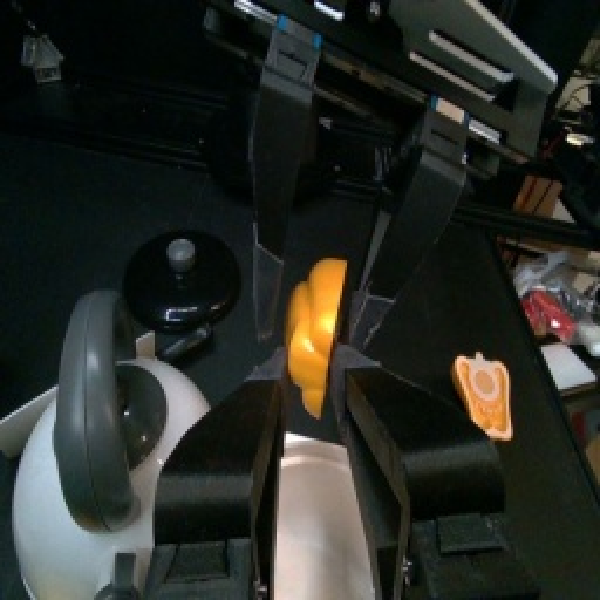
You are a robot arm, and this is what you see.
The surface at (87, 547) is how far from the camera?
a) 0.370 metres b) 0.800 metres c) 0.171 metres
c
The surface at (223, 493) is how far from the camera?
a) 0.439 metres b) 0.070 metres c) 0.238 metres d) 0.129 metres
b
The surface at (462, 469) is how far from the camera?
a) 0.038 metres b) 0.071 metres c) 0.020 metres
b
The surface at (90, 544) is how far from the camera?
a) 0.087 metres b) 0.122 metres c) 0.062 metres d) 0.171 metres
d
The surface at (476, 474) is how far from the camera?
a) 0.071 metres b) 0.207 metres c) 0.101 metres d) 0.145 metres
a
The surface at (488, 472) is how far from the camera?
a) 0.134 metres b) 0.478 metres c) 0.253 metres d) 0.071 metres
d
